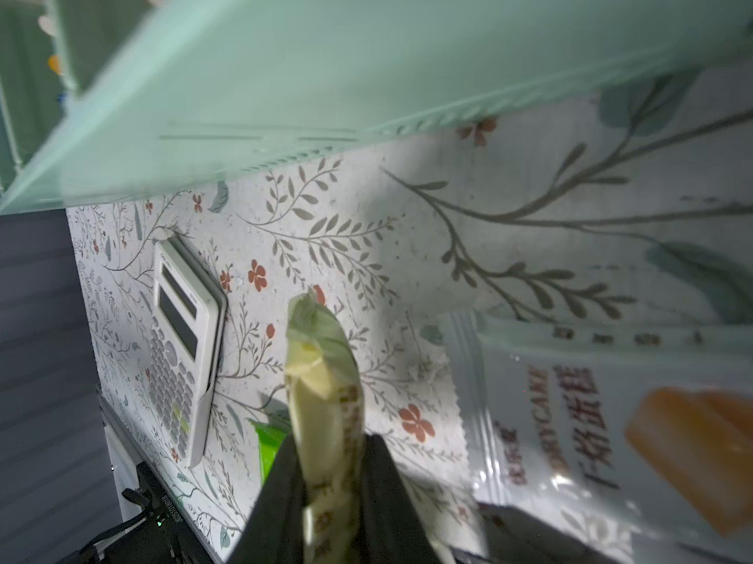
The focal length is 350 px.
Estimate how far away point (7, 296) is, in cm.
50.8
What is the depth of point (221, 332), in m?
0.227
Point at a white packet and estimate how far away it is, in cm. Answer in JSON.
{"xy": [685, 434], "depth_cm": 6.8}
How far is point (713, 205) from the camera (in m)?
0.071
